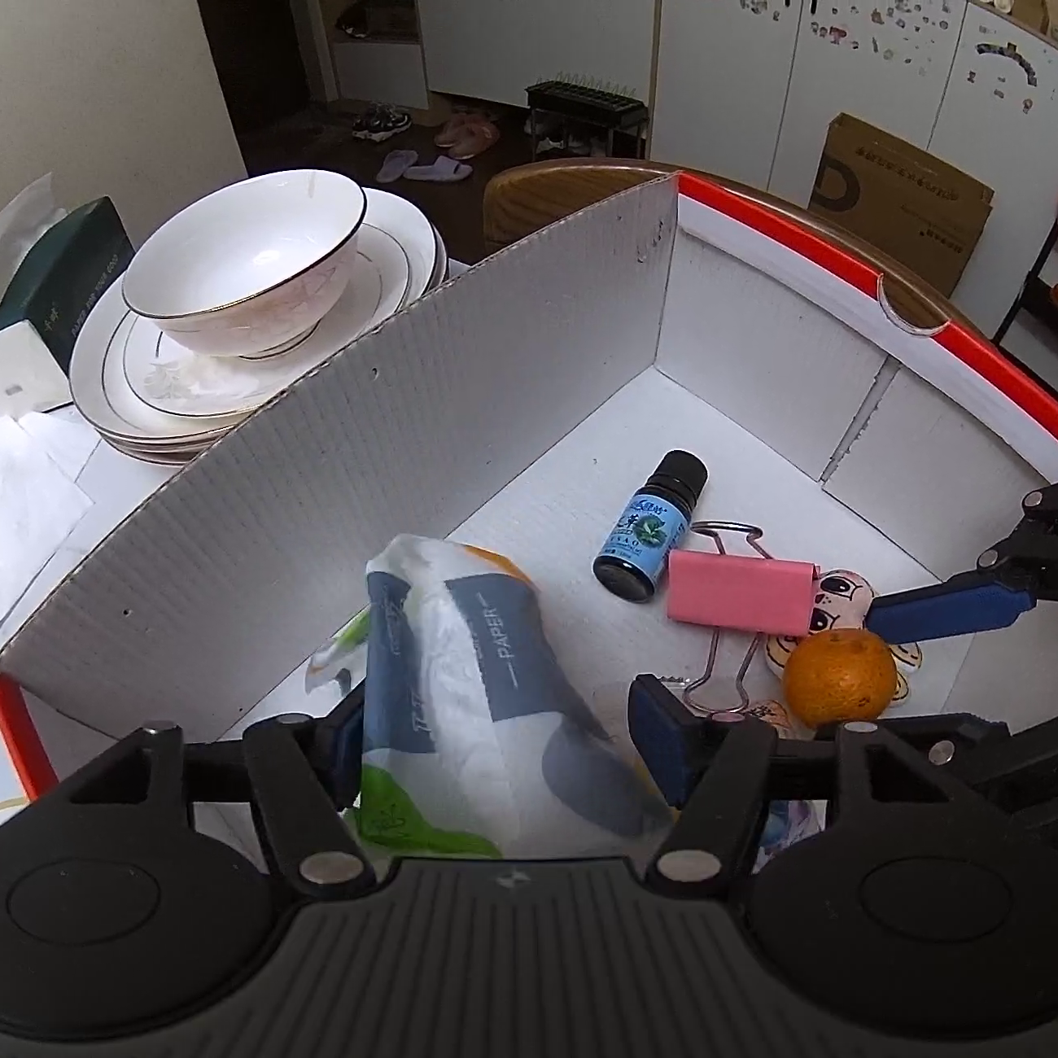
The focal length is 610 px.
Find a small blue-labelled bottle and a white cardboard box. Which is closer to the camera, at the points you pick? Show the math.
Small blue-labelled bottle: pixel (650, 526), depth: about 21.3 cm
White cardboard box: pixel (678, 313), depth: about 24.9 cm
Depths: 21.3 < 24.9
Answer: small blue-labelled bottle
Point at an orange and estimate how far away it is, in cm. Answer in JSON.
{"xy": [841, 674], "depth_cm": 15.7}
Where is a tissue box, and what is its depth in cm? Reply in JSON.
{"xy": [13, 365], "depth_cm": 26.3}
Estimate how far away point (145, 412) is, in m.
0.236
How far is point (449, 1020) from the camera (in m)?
0.039
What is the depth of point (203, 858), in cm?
5.6
